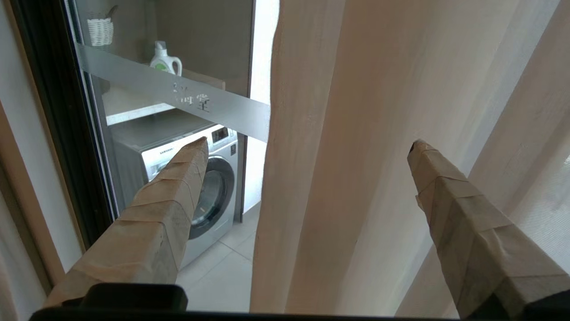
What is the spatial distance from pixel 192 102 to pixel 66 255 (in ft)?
2.90

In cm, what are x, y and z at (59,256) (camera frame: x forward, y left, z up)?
(100.1, 79.8, -31.6)

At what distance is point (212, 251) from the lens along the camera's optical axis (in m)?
1.74

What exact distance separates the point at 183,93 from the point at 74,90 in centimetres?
43.2

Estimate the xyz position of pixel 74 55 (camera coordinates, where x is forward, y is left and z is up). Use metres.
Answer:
(0.739, 0.553, 0.286)

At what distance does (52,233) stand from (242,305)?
0.89 metres

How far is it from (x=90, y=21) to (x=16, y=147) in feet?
1.36

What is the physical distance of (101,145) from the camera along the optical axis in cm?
87.2

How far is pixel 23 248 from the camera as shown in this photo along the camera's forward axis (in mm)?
1045

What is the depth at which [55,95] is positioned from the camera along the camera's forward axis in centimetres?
80.6

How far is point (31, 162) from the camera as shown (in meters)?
0.84

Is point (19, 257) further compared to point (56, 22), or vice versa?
point (19, 257)

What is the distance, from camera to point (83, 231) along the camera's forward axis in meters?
1.02

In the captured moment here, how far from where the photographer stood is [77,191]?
3.102 feet

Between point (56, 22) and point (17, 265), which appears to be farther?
point (17, 265)

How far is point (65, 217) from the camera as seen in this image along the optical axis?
97.8 cm

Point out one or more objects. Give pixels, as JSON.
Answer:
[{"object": "thick cream drape", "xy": [338, 156]}, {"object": "detergent bottle", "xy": [165, 60]}]

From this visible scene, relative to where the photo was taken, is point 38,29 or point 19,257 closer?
point 38,29
